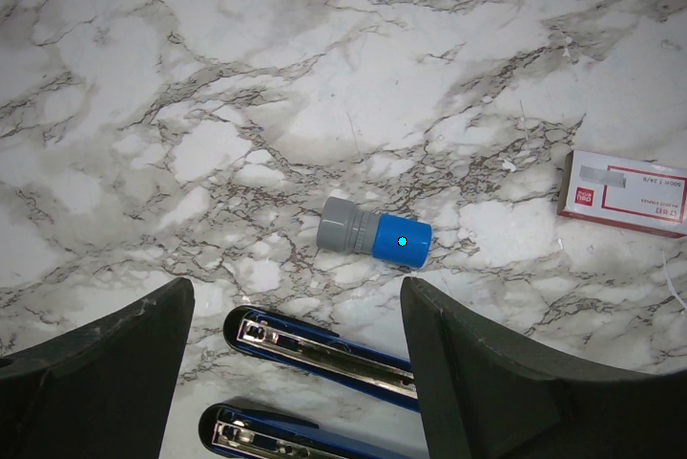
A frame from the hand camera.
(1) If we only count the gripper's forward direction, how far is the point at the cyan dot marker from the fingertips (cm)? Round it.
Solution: 7
